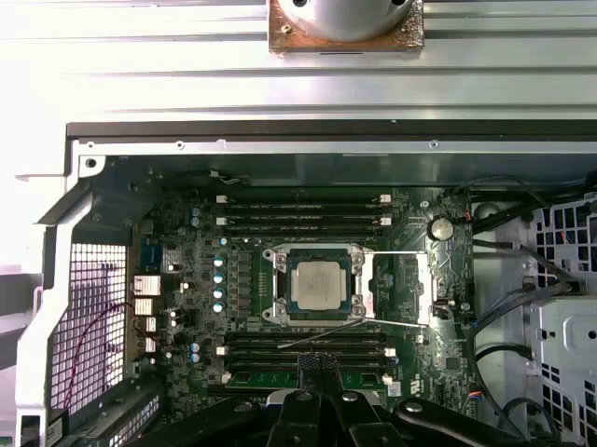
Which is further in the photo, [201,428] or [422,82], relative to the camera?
[422,82]

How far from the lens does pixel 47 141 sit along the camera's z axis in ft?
0.668

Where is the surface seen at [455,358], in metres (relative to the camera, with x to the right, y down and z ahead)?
(0.145, 0.119, 0.335)

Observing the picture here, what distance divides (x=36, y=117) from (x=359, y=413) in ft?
1.433

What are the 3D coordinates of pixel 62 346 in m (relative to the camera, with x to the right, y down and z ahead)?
(-0.148, 0.075, 0.231)

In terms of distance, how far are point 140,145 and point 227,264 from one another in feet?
0.539

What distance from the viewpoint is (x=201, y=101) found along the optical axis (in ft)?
1.249

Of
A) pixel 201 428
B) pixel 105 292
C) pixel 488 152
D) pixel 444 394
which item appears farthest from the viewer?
pixel 444 394

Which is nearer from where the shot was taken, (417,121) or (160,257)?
(417,121)

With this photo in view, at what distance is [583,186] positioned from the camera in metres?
0.313

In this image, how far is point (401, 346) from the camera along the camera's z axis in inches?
13.27

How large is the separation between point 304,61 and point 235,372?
0.312 metres

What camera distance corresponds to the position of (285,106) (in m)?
0.378

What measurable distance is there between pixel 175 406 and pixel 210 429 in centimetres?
28.1

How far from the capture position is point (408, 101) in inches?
14.81

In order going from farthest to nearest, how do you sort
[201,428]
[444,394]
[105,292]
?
[444,394]
[105,292]
[201,428]

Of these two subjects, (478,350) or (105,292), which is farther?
(478,350)

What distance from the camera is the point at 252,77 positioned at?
0.381 metres

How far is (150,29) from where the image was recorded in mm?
389

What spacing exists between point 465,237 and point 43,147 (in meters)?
0.333

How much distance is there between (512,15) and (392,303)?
32.1 centimetres

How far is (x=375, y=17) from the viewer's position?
34.6 cm

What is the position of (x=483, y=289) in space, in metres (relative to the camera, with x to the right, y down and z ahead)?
(0.179, 0.059, 0.353)
